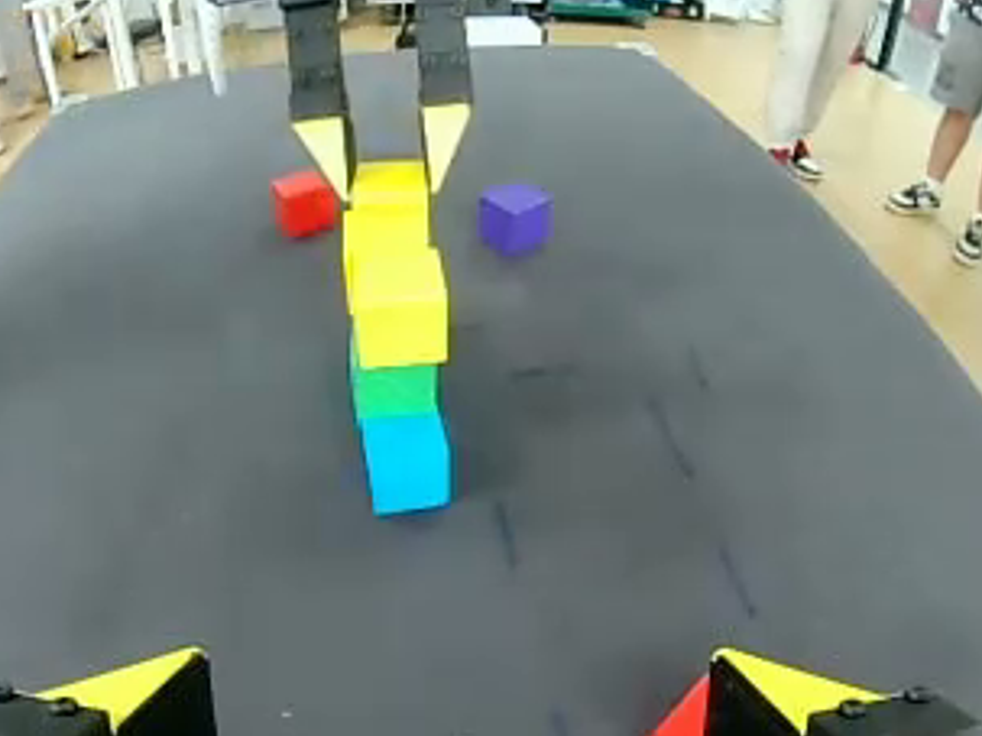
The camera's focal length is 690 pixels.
The yellow cube at pixel column 403, row 296 is approximately 3 centimetres in width.
